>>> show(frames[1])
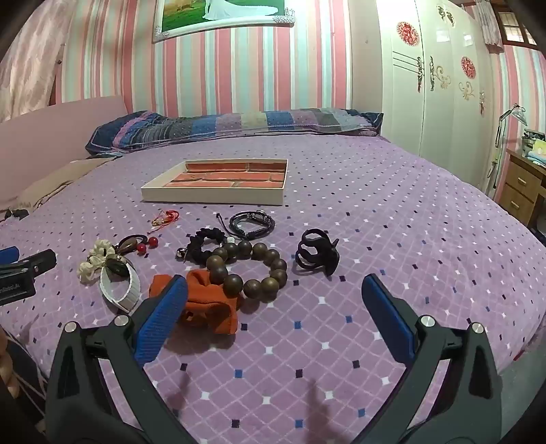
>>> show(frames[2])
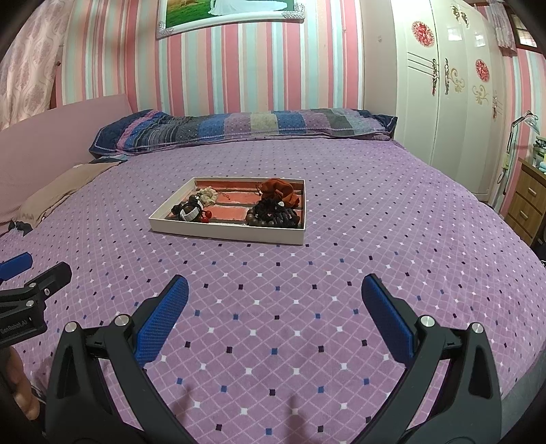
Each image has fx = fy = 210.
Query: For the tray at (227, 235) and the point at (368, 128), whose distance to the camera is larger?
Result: the point at (368, 128)
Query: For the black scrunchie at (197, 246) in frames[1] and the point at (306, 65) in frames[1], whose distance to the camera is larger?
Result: the point at (306, 65) in frames[1]
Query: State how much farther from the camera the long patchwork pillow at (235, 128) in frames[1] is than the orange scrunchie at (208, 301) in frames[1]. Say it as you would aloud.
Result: one hundred six centimetres
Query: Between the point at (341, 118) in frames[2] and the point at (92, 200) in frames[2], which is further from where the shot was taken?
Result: the point at (341, 118) in frames[2]
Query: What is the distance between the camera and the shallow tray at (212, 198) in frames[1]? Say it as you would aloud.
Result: forty-one centimetres
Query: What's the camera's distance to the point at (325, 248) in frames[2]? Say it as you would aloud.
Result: thirty-seven centimetres
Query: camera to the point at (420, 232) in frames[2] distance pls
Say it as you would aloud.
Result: thirty-eight centimetres
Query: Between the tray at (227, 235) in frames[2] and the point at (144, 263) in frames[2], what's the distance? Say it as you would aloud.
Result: seventeen centimetres
